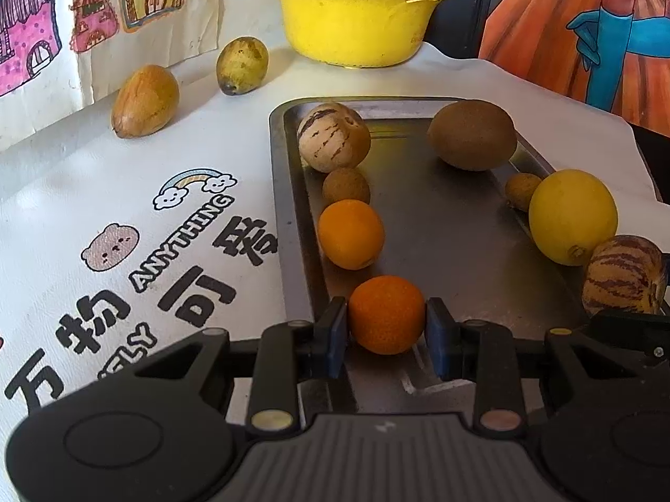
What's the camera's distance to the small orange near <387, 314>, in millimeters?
Maybe 140 millimeters.

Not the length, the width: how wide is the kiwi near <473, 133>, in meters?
Best guess: 0.066 meters.

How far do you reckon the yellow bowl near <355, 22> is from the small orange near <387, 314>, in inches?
They're about 12.8 inches apart.

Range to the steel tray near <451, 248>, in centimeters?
Somewhere near 22.3 centimeters.

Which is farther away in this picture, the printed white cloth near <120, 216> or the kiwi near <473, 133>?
Farther: the kiwi

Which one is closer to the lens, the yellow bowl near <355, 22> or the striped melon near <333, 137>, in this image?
Should be the striped melon.

